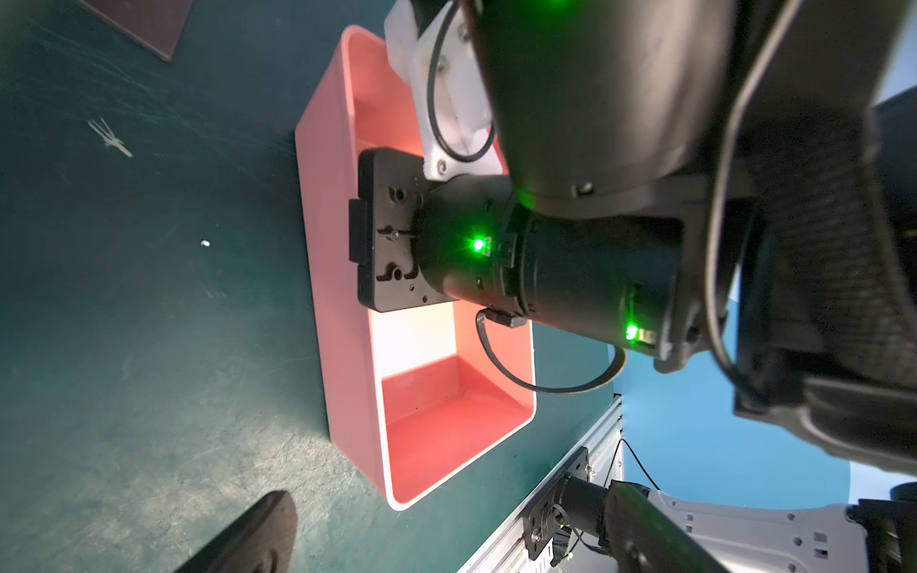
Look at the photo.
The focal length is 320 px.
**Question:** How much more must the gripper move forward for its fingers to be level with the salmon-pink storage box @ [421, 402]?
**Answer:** Estimated 0.154m.

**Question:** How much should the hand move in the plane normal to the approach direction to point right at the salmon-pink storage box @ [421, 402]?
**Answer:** It's 0.029m left and 0.121m down.

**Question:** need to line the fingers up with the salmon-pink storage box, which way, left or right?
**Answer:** Left, no doubt.

